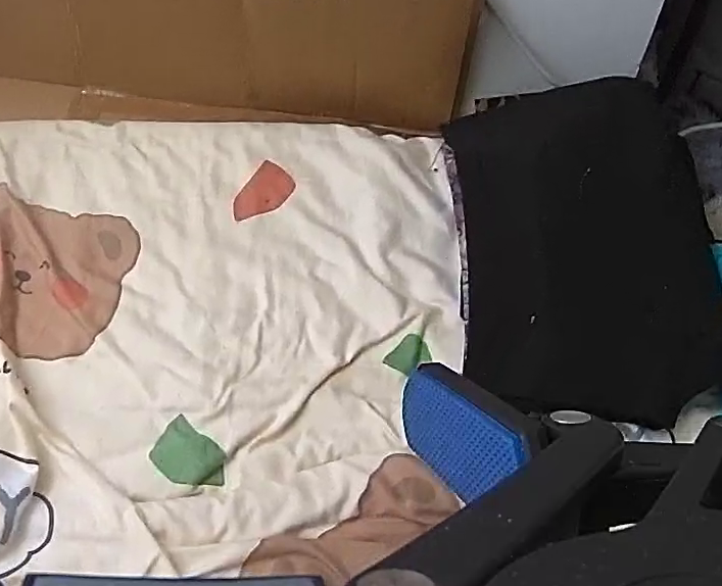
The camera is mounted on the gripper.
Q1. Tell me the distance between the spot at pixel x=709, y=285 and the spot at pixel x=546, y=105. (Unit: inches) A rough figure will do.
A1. Roughly 10 in

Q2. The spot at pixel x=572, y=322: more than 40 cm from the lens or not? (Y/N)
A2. Y

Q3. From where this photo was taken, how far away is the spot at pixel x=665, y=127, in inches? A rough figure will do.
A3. Roughly 31 in

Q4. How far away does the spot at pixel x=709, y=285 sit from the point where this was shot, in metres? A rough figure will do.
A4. Roughly 0.71 m

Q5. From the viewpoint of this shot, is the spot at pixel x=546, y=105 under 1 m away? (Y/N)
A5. Y

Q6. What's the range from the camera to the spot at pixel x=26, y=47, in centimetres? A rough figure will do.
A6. Roughly 84 cm

